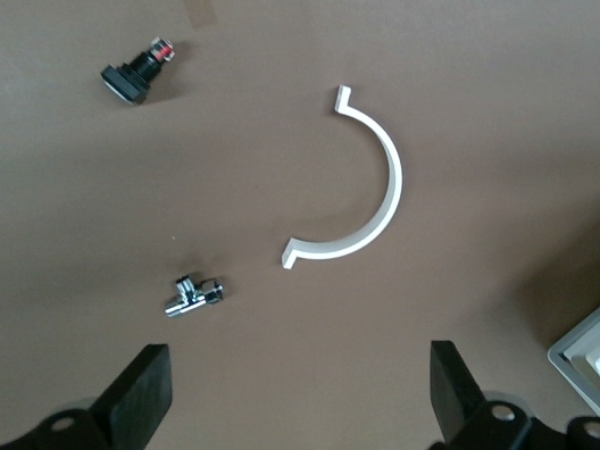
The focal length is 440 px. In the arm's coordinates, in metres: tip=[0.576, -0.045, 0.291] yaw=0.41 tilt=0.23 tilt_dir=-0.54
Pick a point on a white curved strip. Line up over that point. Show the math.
White curved strip: at (298, 249)
Going straight down, the gripper lands at: (280, 168)
Offset right in the image: about 0.014 m
Offset up in the image: about -0.083 m
Image right, in the arm's axes = (cos(yaw), sin(yaw)) = (cos(0.41), sin(0.41)) = (0.917, 0.399)
Image up, in the arm's axes = (-sin(yaw), cos(yaw)) = (-0.399, 0.917)
Move = offset right * image right + offset up * image up = 0.014 * (0.917, 0.399) + (-0.083) * (-0.399, 0.917) = (0.046, -0.071) m
Target = tip + move = (0.576, -0.045) + (0.046, -0.071) = (0.622, -0.116) m
Length of the move = sqrt(0.046^2 + (-0.071)^2) = 0.085 m
Already lined up (within 0.02 m)? 0.085 >= 0.02, so no
